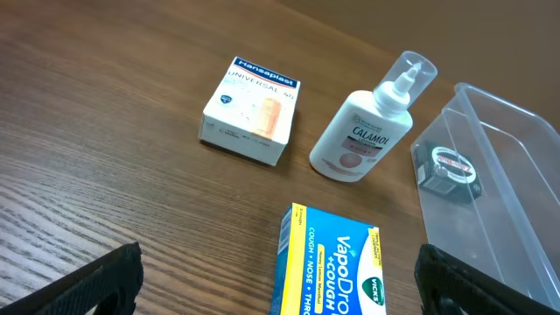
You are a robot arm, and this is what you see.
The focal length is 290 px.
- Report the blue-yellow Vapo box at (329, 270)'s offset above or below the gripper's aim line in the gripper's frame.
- down by 8.9 centimetres
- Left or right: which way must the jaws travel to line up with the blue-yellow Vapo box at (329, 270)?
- right
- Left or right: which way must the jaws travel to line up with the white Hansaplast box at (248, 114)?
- left
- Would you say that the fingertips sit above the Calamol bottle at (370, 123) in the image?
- no
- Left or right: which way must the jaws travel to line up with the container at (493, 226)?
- right
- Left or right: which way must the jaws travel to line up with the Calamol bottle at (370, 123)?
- right
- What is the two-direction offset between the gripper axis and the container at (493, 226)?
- right by 16.8 centimetres, then down by 7.3 centimetres
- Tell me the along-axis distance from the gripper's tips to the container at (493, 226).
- approximately 10.4 centimetres
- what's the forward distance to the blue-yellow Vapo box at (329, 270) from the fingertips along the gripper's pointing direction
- approximately 7.6 centimetres
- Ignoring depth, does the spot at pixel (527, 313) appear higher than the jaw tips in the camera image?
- no
